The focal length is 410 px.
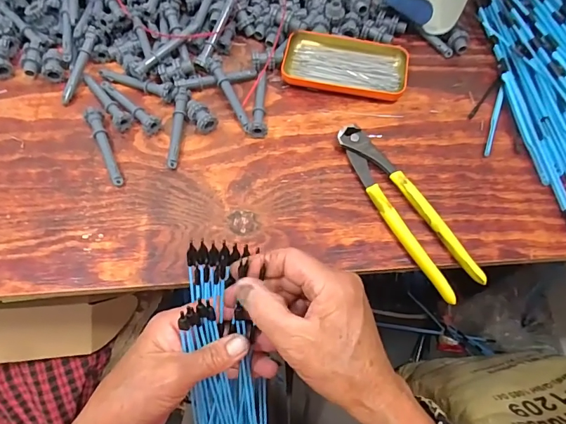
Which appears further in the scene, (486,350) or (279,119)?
(486,350)

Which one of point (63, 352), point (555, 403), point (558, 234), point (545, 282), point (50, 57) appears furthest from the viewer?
point (545, 282)

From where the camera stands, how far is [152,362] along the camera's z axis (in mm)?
291

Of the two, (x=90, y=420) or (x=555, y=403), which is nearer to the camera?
(x=90, y=420)

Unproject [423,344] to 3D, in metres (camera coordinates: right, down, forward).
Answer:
(0.384, 0.361, 1.114)

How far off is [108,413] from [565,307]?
111.7cm

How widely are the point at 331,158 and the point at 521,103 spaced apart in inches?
9.43

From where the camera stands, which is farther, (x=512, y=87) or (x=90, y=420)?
(x=512, y=87)

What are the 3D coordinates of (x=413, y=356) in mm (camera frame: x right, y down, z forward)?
(355, 394, 1110)

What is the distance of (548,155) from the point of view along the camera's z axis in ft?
1.495

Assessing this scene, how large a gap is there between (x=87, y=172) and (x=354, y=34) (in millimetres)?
363

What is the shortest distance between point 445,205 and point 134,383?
13.10 inches

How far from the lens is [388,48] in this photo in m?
0.507

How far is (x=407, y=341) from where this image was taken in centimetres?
112.2

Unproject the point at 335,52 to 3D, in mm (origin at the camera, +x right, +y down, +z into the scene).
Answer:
(66, -201, 515)

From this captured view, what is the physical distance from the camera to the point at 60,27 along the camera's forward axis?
504 millimetres

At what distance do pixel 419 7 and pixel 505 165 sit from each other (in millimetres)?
221

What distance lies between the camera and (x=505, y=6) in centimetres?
52.0

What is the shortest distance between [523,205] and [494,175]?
0.042 m

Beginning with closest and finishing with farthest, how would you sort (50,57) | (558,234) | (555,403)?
(558,234) < (50,57) < (555,403)

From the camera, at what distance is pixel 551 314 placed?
1.073 metres

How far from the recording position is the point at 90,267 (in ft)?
1.269

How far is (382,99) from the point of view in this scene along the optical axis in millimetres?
485
